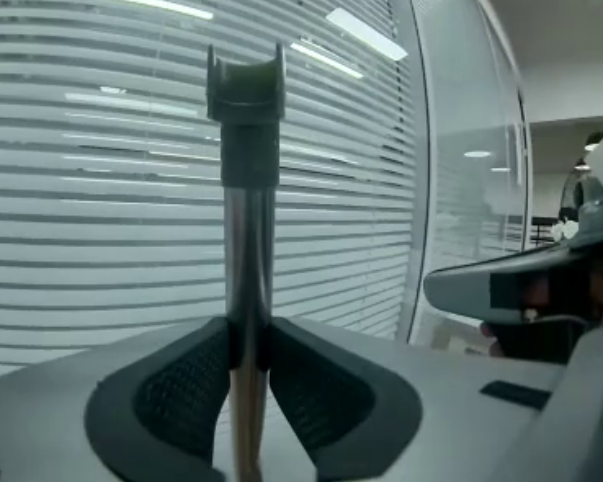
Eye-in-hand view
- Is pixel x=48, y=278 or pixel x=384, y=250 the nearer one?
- pixel x=48, y=278
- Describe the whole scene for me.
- A dark two-jawed gripper is closed around an upright metal rod with a dark forked top, above a pale work surface. Behind it is a glass partition with horizontal blinds that reflects the ceiling lights. On the right there is another dark and grey device, with part of a room visible beyond.
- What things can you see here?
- I can see a metal rod with a forked top, dark gripper jaws, a pale table, window blinds, a glass panel, a small dark flat object and part of another device.
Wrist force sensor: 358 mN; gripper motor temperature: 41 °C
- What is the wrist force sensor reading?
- The wrist force sensor reads 358 mN.
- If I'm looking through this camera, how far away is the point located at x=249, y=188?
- 75 mm
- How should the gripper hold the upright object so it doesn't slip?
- Firmly around its shaft, kept upright.
